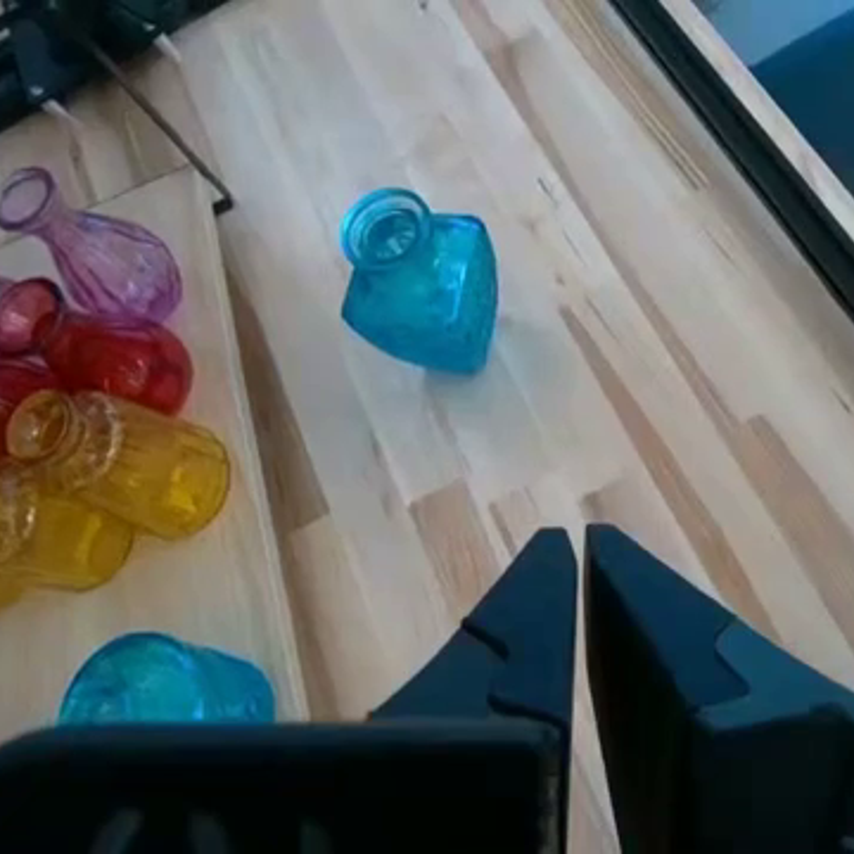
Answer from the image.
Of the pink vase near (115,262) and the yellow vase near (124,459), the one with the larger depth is the pink vase.
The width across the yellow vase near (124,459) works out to 2.1in.
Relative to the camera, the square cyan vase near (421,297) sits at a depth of 15.2in.
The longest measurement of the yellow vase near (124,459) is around 4.4in.
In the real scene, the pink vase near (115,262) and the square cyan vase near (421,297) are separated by 7.5in, point to point.
